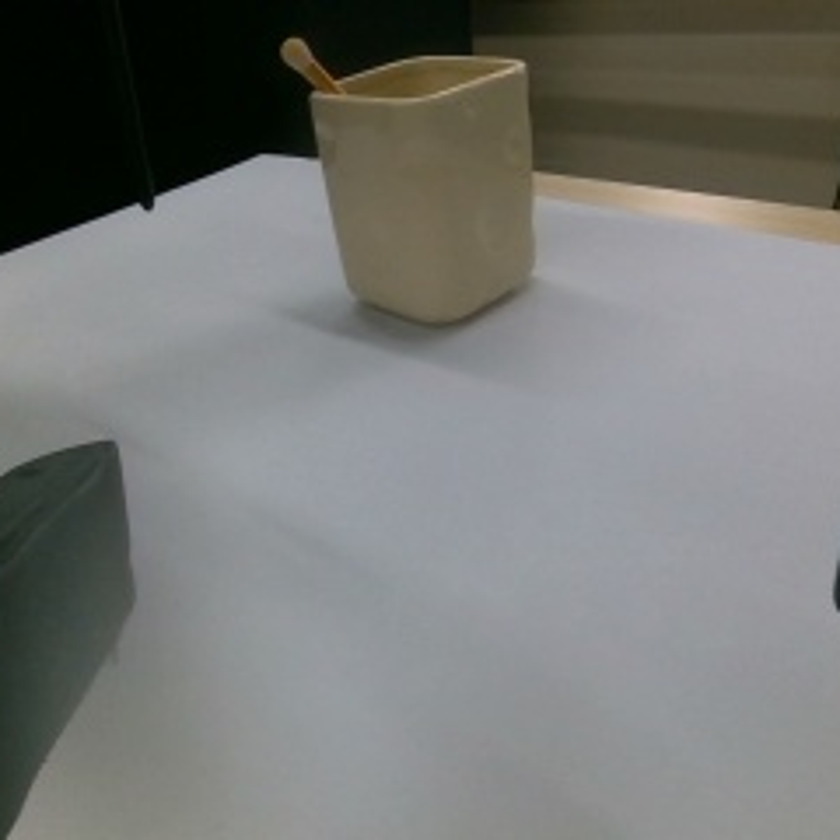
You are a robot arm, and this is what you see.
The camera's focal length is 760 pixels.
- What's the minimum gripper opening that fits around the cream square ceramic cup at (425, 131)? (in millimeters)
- The real width of the cream square ceramic cup at (425, 131) is roughly 98 millimeters.
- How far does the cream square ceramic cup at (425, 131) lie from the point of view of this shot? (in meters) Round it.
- In this image, the depth of the cream square ceramic cup at (425, 131) is roughly 0.32 meters.
